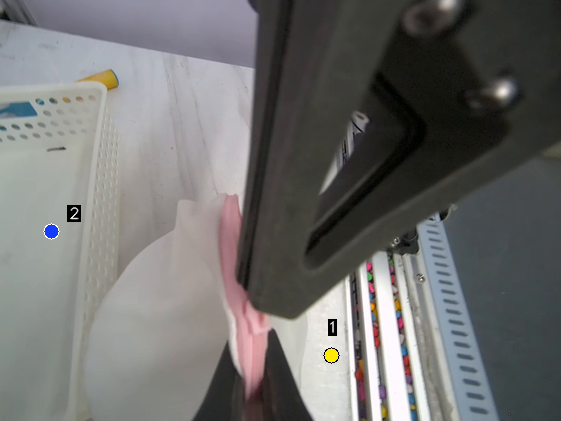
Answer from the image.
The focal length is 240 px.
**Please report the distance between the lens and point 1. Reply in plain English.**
Depth: 0.263m.

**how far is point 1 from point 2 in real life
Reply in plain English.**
About 0.349m, straight-line.

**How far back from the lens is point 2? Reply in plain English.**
I'd say 0.254m.

